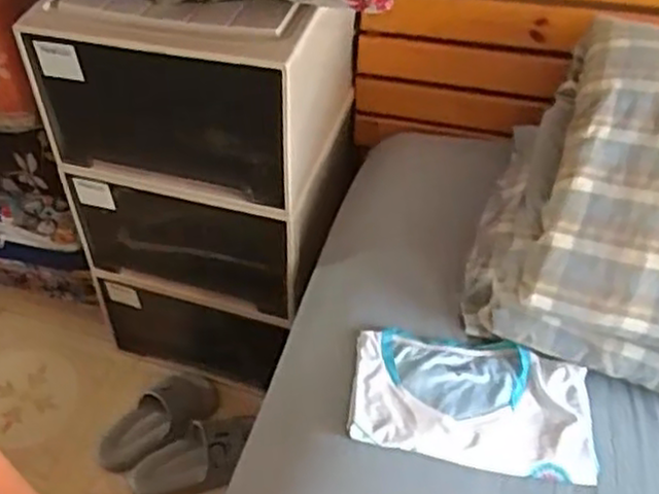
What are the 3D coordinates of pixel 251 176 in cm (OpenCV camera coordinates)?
(-12.3, -10.8, 114.8)

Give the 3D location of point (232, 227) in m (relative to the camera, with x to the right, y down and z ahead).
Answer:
(-0.167, -0.032, 1.247)

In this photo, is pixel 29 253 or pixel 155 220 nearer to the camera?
pixel 155 220

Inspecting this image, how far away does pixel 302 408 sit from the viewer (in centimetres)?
106.4

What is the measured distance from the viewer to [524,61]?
132.1 centimetres

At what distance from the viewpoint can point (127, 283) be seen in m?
1.44

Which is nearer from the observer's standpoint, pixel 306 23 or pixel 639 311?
pixel 639 311

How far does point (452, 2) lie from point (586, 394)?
64.8cm

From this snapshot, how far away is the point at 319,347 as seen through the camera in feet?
3.76

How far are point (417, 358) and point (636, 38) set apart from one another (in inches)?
20.80

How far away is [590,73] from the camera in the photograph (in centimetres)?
110.4

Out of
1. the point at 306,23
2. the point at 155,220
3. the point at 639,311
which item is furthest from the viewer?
the point at 155,220

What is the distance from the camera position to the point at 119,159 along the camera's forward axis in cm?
118.9

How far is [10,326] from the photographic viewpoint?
1605mm

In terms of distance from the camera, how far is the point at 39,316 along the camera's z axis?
161.8 cm

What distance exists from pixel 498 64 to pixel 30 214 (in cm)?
95.3

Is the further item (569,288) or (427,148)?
(427,148)

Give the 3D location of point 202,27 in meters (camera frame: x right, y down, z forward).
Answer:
(-0.184, -0.313, 1.052)

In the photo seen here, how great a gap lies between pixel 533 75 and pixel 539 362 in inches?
19.97

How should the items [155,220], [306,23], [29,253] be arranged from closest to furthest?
1. [306,23]
2. [155,220]
3. [29,253]

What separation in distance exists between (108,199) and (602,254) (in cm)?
76.3

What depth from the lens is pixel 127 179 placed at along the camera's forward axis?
3.976 ft

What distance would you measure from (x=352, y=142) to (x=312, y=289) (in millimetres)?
408
